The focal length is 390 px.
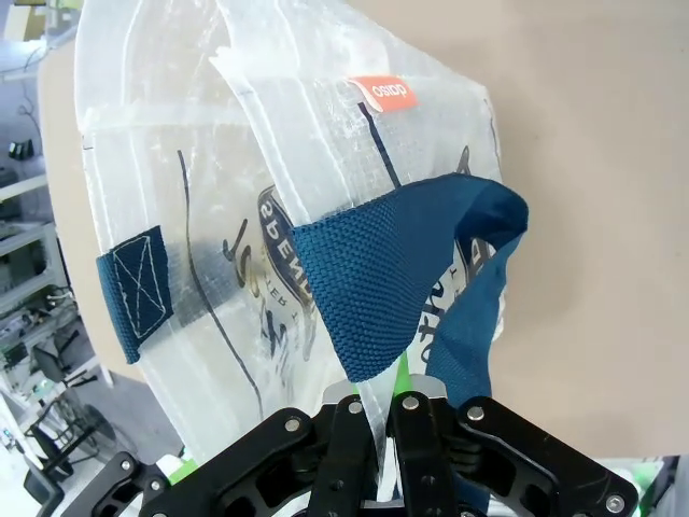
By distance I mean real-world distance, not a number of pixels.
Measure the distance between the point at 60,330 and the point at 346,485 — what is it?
9.498ft

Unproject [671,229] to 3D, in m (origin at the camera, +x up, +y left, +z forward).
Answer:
(0.036, -0.328, 0.295)

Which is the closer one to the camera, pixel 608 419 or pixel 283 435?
pixel 283 435

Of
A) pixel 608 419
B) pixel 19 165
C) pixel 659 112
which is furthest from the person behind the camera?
pixel 19 165

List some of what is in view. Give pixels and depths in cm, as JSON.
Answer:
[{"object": "navy handle", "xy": [398, 269], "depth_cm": 9.9}]

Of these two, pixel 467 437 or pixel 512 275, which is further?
pixel 512 275

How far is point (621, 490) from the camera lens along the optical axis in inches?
2.47

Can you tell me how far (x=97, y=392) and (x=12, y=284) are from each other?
104.2cm

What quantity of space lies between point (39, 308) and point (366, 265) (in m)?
2.716

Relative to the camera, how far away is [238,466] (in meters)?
0.084

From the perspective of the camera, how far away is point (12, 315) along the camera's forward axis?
1793 millimetres

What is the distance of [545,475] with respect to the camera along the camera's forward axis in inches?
2.91

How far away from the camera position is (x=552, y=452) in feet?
0.259

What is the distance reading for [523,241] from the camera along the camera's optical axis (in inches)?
13.83

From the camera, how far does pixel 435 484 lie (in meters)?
0.076

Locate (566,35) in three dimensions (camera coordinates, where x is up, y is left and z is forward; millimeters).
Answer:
(208, -200, 269)

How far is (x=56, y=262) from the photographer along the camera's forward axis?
1.924m

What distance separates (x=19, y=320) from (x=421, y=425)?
2.764m
